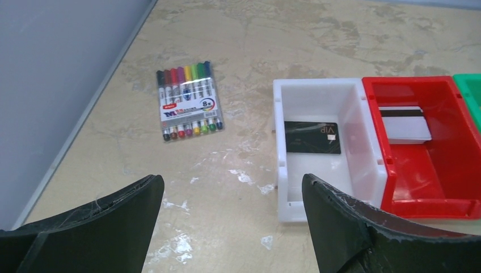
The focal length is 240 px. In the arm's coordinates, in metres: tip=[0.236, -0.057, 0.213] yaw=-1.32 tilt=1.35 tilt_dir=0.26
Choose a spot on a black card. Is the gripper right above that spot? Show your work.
Black card: at (311, 136)
Where the gripper would land: (244, 232)
Offset right in the image ~ 0.103 m
Offset up in the image ~ 0.136 m
Image right, in the arm's axes = (cos(yaw), sin(yaw)) = (cos(-1.32), sin(-1.32)) = (0.248, -0.969)
Image up, in the arm's axes = (-sin(yaw), cos(yaw)) = (0.969, 0.248)
Move = offset right * image right + offset up * image up = 0.103 * (0.248, -0.969) + 0.136 * (0.969, 0.248) = (0.157, -0.066) m
Target = tip + move = (0.236, -0.057) + (0.157, -0.066) = (0.393, -0.123) m
Distance to move = sqrt(0.157**2 + (-0.066)**2) = 0.170 m
Lined up (within 0.02 m)? 0.170 >= 0.02, so no
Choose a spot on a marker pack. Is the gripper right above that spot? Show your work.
Marker pack: at (191, 113)
Where the gripper would land: (244, 232)
Offset right in the image ~ -0.085 m
Offset up in the image ~ 0.179 m
Image right, in the arm's axes = (cos(yaw), sin(yaw)) = (cos(-1.32), sin(-1.32)) = (0.248, -0.969)
Image up, in the arm's axes = (-sin(yaw), cos(yaw)) = (0.969, 0.248)
Move = offset right * image right + offset up * image up = -0.085 * (0.248, -0.969) + 0.179 * (0.969, 0.248) = (0.152, 0.127) m
Target = tip + move = (0.236, -0.057) + (0.152, 0.127) = (0.388, 0.070) m
Distance to move = sqrt(0.152**2 + 0.127**2) = 0.198 m
Lined up (within 0.02 m)? 0.198 >= 0.02, so no
